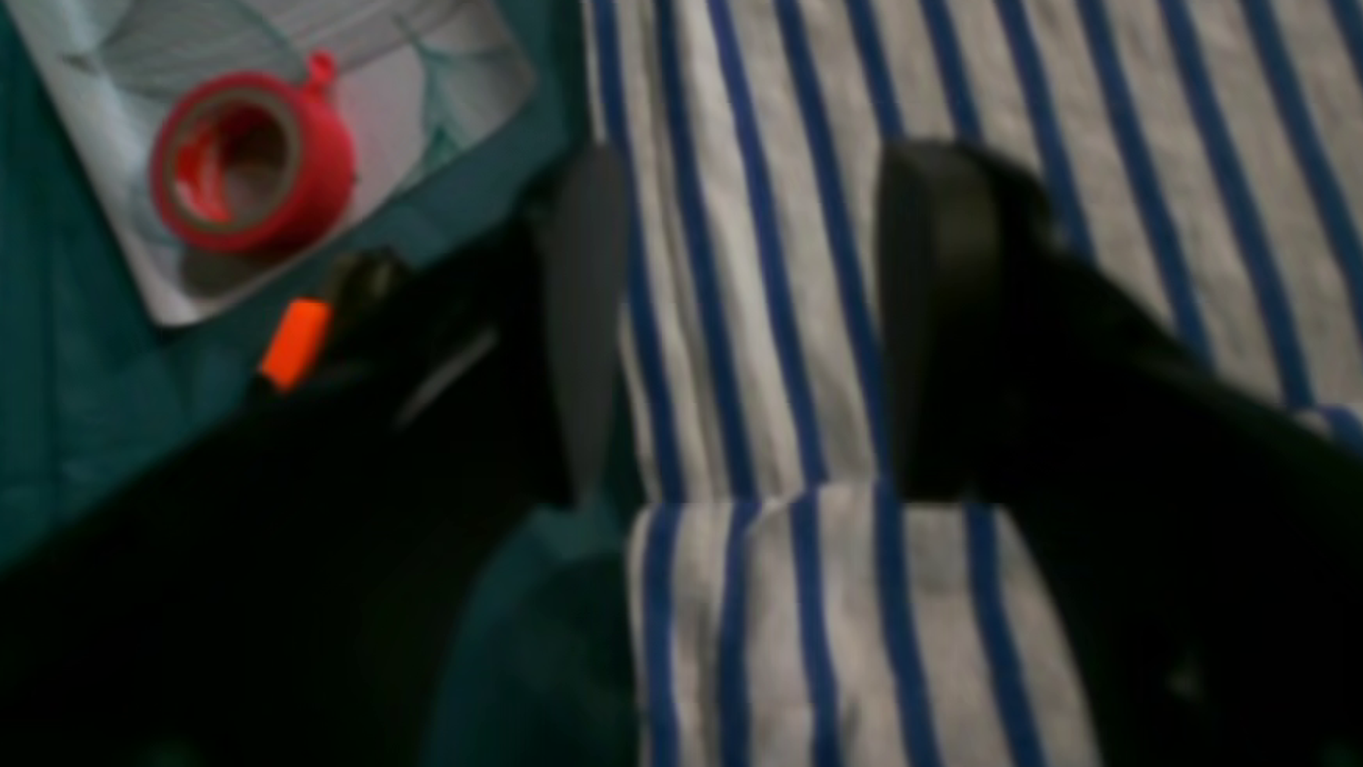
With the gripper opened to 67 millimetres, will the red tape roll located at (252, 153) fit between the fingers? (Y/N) Y.
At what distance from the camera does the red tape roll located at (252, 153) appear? 230 millimetres.
